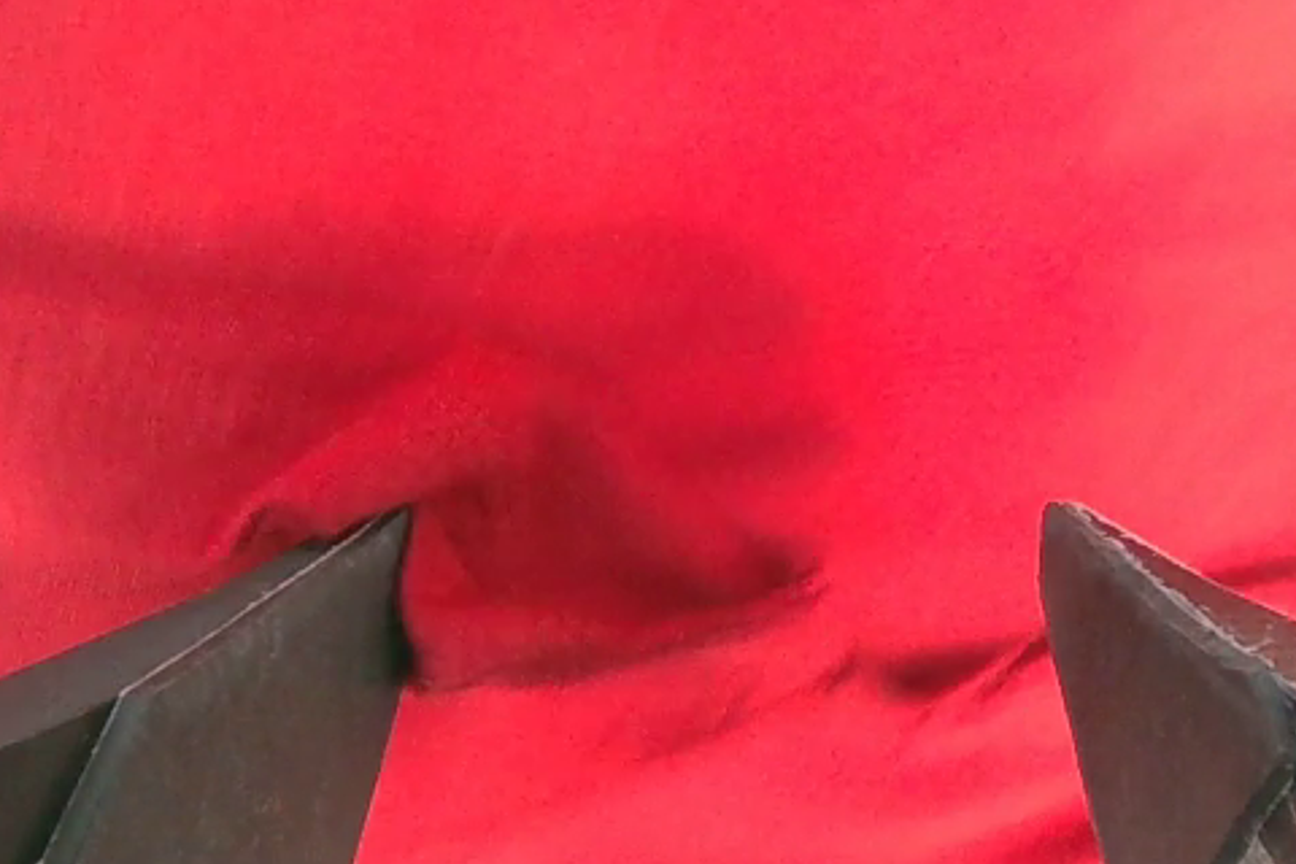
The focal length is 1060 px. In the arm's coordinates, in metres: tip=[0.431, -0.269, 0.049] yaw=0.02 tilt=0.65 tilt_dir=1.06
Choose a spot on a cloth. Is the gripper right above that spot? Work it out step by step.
Cloth: at (770, 287)
Going straight down, the gripper lands at: (669, 445)
Error right in the image ~ 0.018 m
Error up in the image ~ 0.026 m
Image right, in the arm's axes = (cos(yaw), sin(yaw)) = (cos(0.02), sin(0.02)) = (1.000, 0.020)
Image up, in the arm's axes = (-sin(yaw), cos(yaw)) = (-0.020, 1.000)
Move = error right * image right + error up * image up = 0.018 * (1.000, 0.020) + 0.026 * (-0.020, 1.000) = (0.017, 0.026) m
Goal = tip + move = (0.431, -0.269) + (0.017, 0.026) = (0.448, -0.243) m
Distance to move = sqrt(0.017**2 + 0.026**2) = 0.031 m
Lined up (within 0.02 m)? 0.031 >= 0.02, so no
